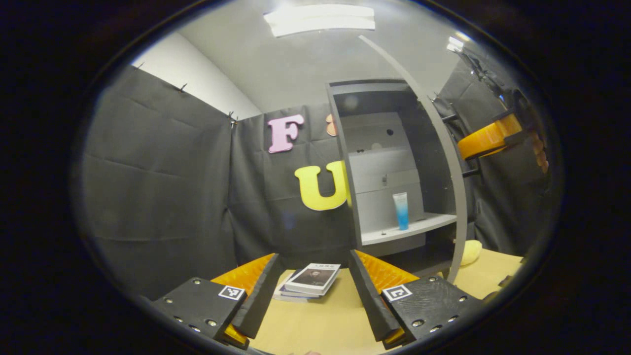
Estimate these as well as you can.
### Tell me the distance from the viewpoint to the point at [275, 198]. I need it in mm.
1026 mm

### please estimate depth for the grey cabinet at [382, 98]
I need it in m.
0.585 m

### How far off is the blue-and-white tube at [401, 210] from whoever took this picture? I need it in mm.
461 mm

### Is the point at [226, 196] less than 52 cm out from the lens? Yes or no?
no

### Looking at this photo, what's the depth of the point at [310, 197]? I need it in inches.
38.7 in

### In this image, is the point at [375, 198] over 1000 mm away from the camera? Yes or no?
no

